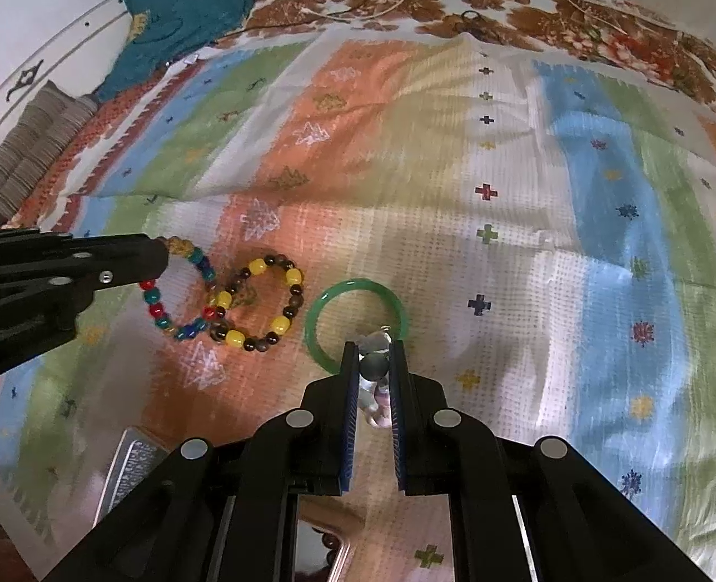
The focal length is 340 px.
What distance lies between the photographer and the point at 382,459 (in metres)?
0.197

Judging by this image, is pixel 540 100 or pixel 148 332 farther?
pixel 540 100

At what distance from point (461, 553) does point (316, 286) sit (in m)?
0.230

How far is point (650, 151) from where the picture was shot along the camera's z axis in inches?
11.08

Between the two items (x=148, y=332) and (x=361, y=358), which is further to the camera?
(x=148, y=332)

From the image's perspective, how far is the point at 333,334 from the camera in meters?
0.243

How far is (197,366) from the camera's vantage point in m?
0.241

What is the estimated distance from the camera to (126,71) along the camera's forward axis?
1.819ft

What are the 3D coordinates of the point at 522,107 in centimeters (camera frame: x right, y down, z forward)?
(19.5, -21.9, 33.2)

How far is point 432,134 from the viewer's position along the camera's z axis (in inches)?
12.63

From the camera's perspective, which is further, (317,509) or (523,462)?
(317,509)

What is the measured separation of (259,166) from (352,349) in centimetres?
28.7

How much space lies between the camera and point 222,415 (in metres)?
0.223

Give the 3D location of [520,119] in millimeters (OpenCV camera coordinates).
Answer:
(183, -194, 321)

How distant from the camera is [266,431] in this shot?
75mm

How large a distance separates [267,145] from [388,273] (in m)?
0.216

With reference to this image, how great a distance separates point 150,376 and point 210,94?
1.434ft
